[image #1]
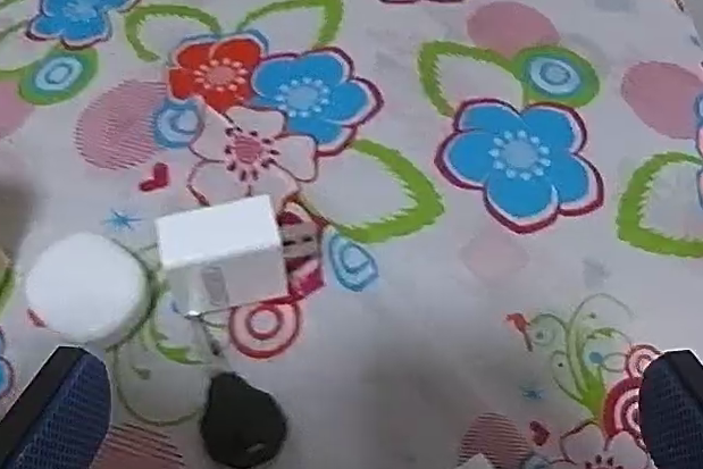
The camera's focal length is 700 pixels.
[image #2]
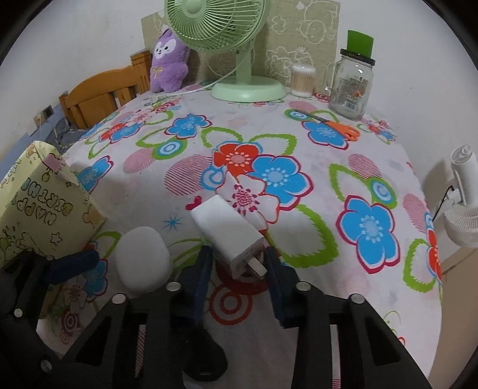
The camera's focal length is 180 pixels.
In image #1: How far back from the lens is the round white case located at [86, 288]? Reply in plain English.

It's 259 mm away.

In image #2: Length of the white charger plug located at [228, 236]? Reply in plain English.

I make the white charger plug located at [228, 236] about 62 mm.

